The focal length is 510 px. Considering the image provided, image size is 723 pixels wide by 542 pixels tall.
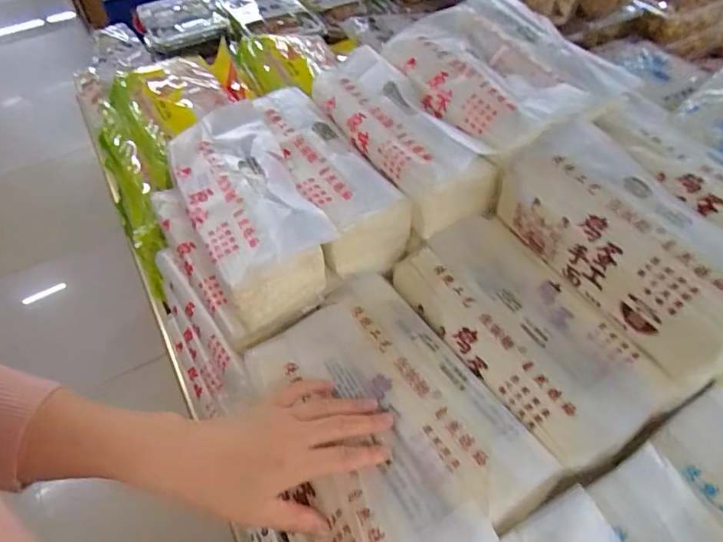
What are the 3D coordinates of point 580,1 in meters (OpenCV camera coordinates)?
(0.357, -0.441, 0.815)

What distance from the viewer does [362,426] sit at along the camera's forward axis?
0.39 m

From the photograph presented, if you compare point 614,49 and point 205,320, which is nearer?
point 205,320

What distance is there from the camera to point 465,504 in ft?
1.18

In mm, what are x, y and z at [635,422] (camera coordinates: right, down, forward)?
(214, 119, 389)

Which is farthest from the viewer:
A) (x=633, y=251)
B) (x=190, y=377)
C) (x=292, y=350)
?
(x=190, y=377)

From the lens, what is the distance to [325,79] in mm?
605

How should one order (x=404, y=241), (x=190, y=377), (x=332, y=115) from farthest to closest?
(x=190, y=377) > (x=332, y=115) > (x=404, y=241)

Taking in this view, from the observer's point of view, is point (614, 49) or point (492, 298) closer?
point (492, 298)

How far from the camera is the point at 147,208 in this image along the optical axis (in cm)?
70.3

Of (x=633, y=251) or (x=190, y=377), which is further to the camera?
(x=190, y=377)

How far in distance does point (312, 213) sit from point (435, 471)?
24.6 cm

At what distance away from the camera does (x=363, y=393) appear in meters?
0.43

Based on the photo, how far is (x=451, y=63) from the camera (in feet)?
1.88

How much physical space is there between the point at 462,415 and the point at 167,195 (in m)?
0.43

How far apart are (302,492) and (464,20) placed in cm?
55.7

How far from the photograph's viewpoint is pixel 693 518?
342 mm

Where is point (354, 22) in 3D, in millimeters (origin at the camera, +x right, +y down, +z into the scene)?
(-12, -442, 903)

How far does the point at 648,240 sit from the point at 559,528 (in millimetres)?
231

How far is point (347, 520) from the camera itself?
0.36m

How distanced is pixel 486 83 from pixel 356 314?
276 millimetres

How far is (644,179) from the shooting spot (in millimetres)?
454

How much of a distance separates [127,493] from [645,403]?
4.353 feet
